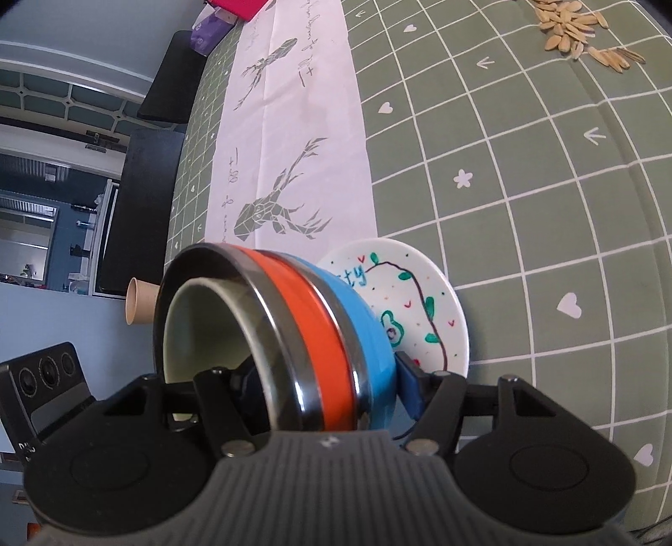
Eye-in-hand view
Q1. Distance to the paper cup @ (140, 303) exceeds distance to the white painted plate @ (424, 311) by how much?
A: 22.4 cm
B: 229.0 cm
C: 105.4 cm
D: 48.6 cm
A1. A

Q2. the depth at the surface at (124, 114)?
A: 88.8 cm
B: 197.8 cm
C: 132.6 cm
A2. C

Q3. Please determine how far apart the outer blue bowl @ (365, 336) and the surface at (119, 127) are.
A: 101.7 cm
B: 212.1 cm
A3. B

Q4. When you look at this picture and think about how far things are from the camera, which would you say is nearer, the bench @ (546, 189) or the outer blue bowl @ (365, 336)?
A: the outer blue bowl
B: the bench
A4. A

Q5. Where along the depth axis is the surface at (163, 135), counting from the camera?
A: 64.3 cm
B: 29.5 cm
A5. A

Q6. depth check: the surface at (119, 127) vs the surface at (577, 174), which is farther
A: the surface at (577, 174)
B: the surface at (119, 127)
A6. B

Q7. How far are the white painted plate @ (424, 311) and the bench @ (546, 189) from each other?
A: 10.9 cm
B: 6.6 cm
A7. A

